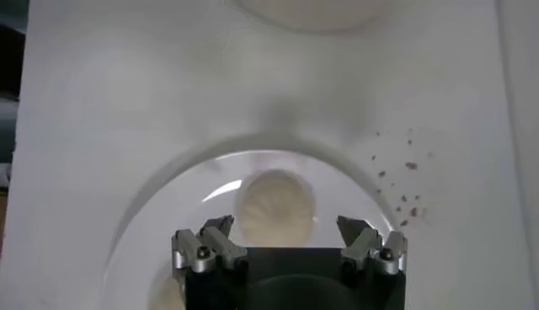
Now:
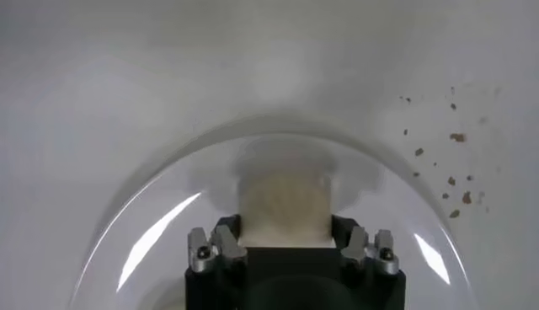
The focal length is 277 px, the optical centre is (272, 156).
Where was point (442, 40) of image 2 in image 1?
[405, 90]
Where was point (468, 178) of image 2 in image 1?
[416, 197]
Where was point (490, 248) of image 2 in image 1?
[429, 252]
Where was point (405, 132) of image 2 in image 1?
[373, 158]
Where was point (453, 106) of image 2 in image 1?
[409, 142]
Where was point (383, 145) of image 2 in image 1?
[355, 166]
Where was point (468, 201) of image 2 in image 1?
[415, 215]
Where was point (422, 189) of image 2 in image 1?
[382, 203]
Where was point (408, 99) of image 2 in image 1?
[378, 134]
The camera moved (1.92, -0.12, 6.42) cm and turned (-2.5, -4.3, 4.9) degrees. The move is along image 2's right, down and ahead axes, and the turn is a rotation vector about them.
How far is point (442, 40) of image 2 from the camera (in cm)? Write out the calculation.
Same point in image 1: (405, 90)
Lens distortion: small
Without the rotation = (405, 90) rotated by (2.5, 4.3, -4.9) degrees = (426, 61)
Parallax in y = 61 − 40 = 21 px
Pixels from centre = 61 − 156 = -95 px
Depth = (focal length × move down − pixels from centre × move ahead) ÷ parallax = (277 × (-0.12) − (-95) × 6.42) ÷ 21 = (-33.24 − (-609.9)) ÷ 21 = 576.66 ÷ 21 = 27.5 cm
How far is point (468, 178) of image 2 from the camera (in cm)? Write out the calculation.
Same point in image 1: (416, 197)
Lens distortion: small
Without the rotation = (416, 197) rotated by (2.5, 4.3, -4.9) degrees = (445, 172)
Parallax in x = 445 − 468 = -23 px
Pixels from centre = 445 − 272 = 173 px
Depth = (focal length × move right − pixels from centre × move ahead) ÷ parallax = (277 × 1.92 − 173 × 6.42) ÷ (-23) = (531.84 − 1110.66) ÷ (-23) = -578.82 ÷ (-23) = 25.2 cm
